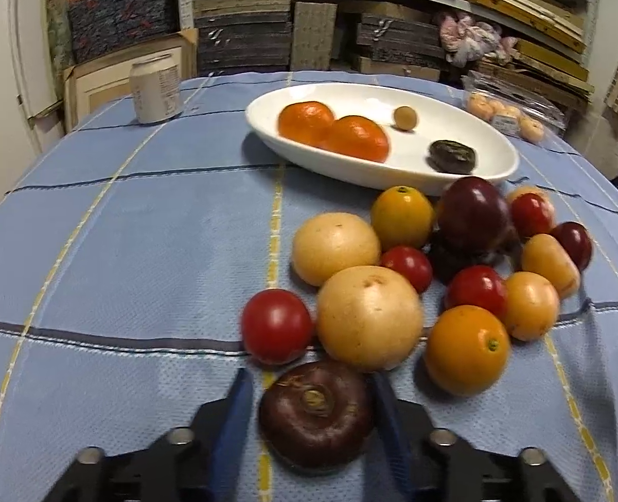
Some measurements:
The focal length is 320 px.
what depth is the spot at [354, 105] at
A rough figure will do.
Answer: It's roughly 358mm from the lens.
Is the distance from the camera to the white oval dish at [492, 144] greater than the distance to the spot at [396, 66]? Write 1 for yes and 0 for no.
Answer: 0
camera distance: the round table at [78, 254] less than the white can at [154, 90]? Write 1 for yes and 0 for no.
Answer: 1
